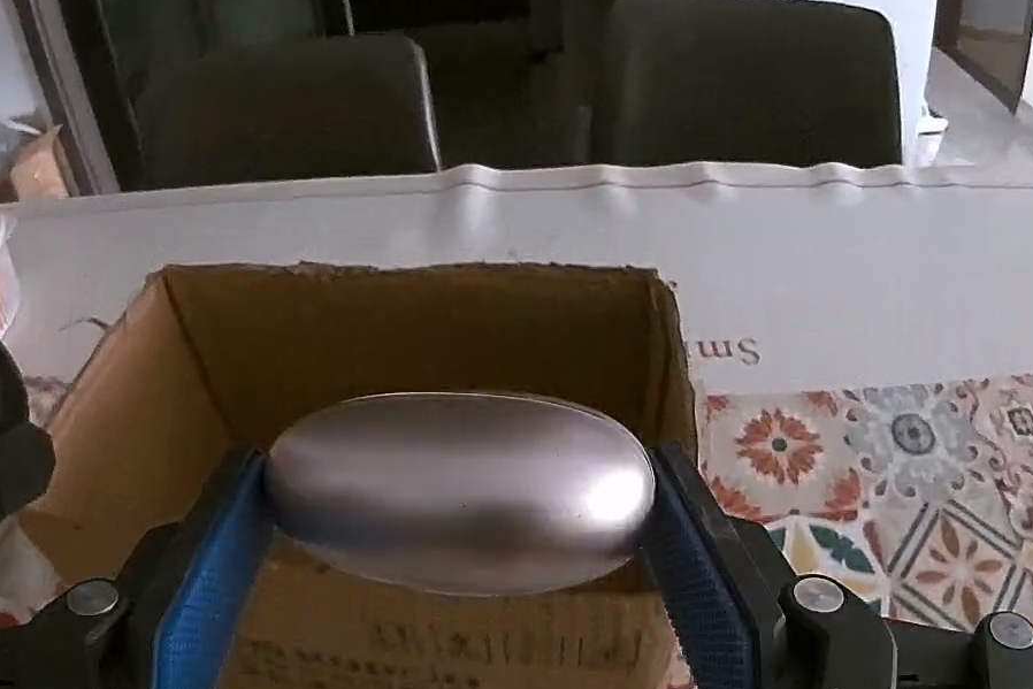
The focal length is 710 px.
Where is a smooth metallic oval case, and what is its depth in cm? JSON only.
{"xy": [482, 496], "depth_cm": 9.7}
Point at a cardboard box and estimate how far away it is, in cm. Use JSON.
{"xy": [220, 356], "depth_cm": 32.9}
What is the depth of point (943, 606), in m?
0.264
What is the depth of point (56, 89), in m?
1.602
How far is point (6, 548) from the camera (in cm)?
36.4
